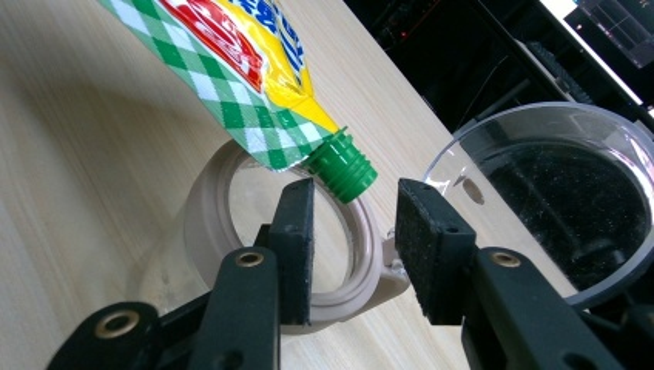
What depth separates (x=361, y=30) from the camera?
59.3cm

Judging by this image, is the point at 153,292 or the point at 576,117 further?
the point at 153,292

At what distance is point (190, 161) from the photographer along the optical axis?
8.87 inches

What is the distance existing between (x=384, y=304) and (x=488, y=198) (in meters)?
0.142

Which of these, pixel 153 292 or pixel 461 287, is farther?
pixel 153 292

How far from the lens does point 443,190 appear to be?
0.151 meters

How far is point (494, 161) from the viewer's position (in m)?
0.145

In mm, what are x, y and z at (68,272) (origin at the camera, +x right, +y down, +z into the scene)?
(-118, 40, 152)

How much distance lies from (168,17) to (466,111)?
1.971 meters

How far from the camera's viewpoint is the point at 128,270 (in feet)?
0.548

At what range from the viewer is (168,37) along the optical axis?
81mm

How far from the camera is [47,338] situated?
13.6cm

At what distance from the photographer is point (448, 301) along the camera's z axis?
0.263 ft

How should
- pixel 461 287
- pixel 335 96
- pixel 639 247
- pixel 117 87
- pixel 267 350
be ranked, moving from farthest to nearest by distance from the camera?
1. pixel 335 96
2. pixel 117 87
3. pixel 639 247
4. pixel 461 287
5. pixel 267 350

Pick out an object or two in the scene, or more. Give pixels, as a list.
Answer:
- clear lid [557,191]

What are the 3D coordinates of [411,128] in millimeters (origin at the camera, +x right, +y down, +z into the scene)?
(121, -80, 478)

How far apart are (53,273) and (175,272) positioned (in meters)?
0.052

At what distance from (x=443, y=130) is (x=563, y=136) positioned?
1.472ft
